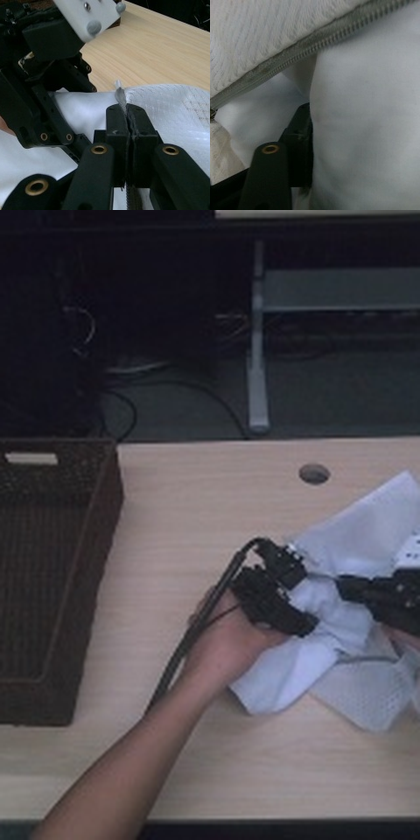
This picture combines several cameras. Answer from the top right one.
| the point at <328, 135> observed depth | 7 cm |
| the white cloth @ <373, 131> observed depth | 6 cm |
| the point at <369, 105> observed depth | 6 cm |
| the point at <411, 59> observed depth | 6 cm |
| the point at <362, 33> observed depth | 6 cm |
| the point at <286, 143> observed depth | 8 cm |
